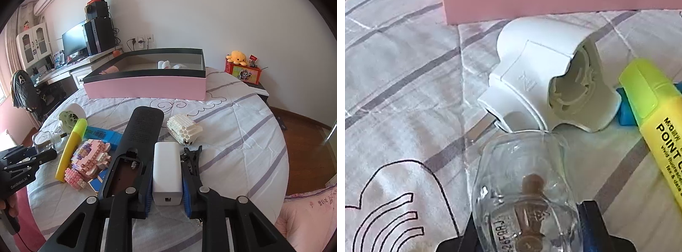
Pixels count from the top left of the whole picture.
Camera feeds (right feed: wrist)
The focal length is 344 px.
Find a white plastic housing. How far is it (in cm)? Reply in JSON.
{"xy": [545, 79], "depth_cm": 13.9}
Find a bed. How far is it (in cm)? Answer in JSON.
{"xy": [372, 102], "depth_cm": 17.8}
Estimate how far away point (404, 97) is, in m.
0.180
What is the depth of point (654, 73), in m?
0.150
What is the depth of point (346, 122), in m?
0.167
